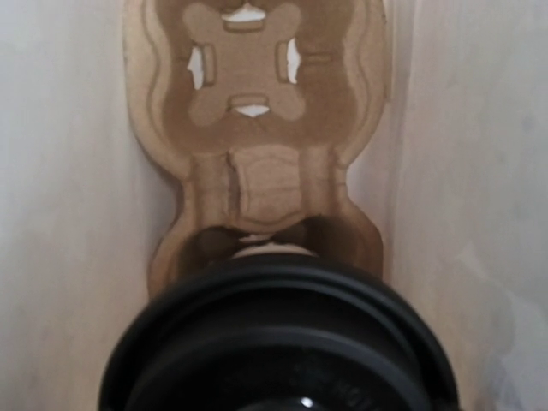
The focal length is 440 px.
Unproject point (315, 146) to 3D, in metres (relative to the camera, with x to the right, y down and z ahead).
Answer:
(0.017, -0.022, 0.158)

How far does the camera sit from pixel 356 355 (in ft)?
0.26

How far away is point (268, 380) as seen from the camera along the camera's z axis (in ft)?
0.26

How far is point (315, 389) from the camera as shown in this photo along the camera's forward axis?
7.9cm

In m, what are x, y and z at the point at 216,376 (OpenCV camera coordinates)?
(-0.010, 0.032, 0.078)

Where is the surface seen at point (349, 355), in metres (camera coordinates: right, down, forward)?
(0.015, 0.028, 0.078)

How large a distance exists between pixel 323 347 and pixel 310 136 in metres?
0.10

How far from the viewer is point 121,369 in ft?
0.29

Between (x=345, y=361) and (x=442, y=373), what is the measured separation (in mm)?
32

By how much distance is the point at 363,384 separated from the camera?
0.08m

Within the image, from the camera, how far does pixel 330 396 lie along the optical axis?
0.08m

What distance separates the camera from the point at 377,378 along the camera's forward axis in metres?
0.08

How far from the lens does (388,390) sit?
0.257ft

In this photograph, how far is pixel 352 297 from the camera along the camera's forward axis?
0.09 metres
